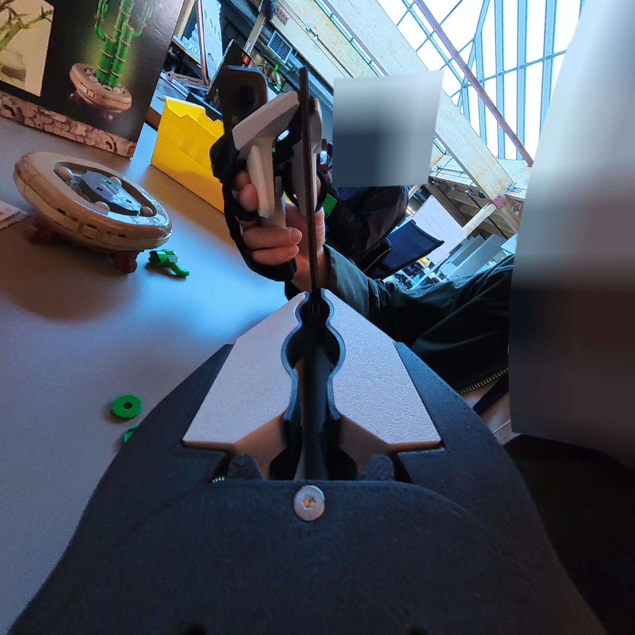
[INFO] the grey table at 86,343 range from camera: 178 mm.
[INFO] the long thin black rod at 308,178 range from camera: 131 mm.
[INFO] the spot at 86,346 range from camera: 177 mm.
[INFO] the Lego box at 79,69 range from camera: 304 mm.
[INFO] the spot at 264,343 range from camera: 96 mm.
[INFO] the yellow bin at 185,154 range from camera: 440 mm.
